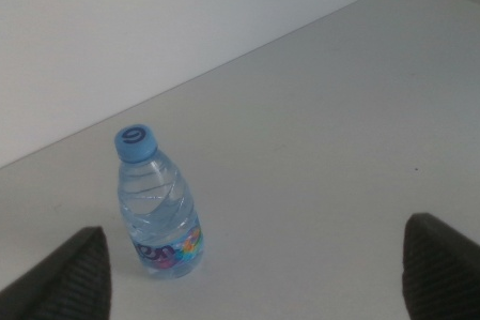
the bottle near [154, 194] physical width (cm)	6.3
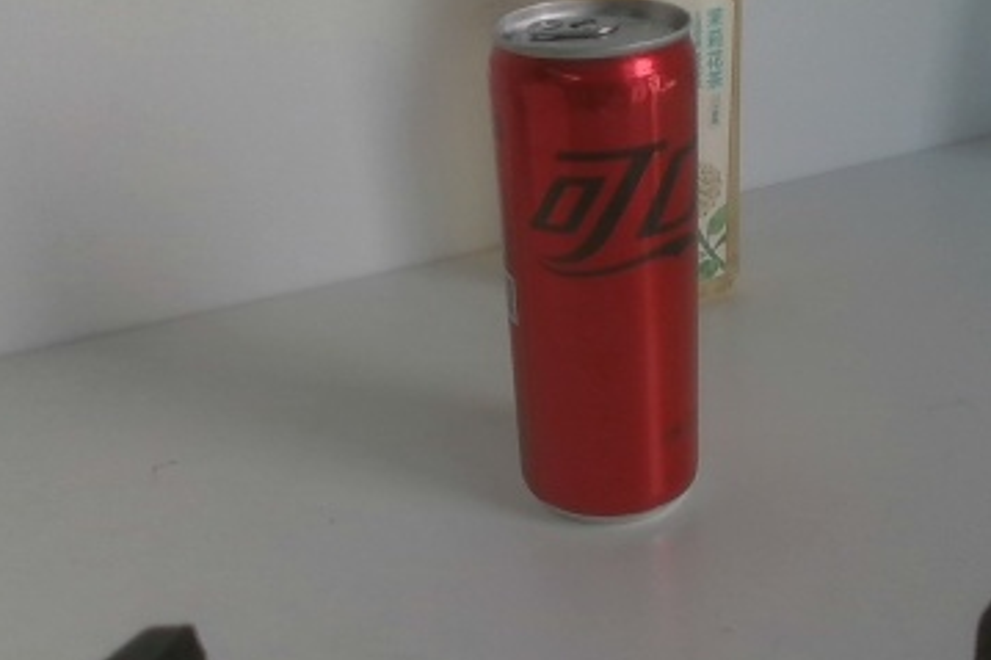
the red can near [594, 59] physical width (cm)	5.4
